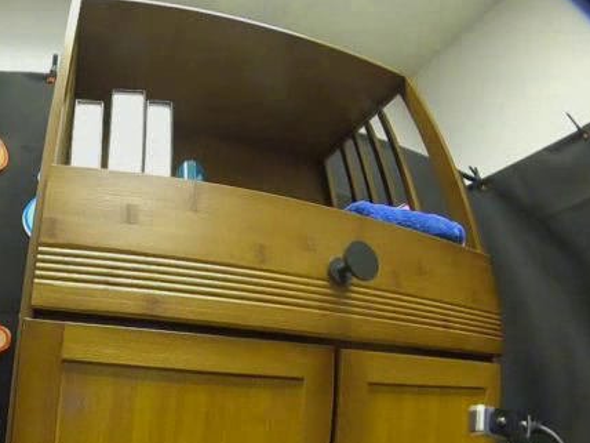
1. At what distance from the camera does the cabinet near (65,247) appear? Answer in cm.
31.5
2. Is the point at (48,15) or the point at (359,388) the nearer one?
point at (359,388)
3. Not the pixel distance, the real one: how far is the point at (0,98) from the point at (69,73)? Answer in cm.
50.2
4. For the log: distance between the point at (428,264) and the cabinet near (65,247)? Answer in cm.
39.9
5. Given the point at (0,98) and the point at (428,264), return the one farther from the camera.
point at (0,98)
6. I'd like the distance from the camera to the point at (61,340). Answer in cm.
27.7
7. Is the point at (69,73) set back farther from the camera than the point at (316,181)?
no
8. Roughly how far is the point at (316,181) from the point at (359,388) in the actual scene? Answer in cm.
69.3
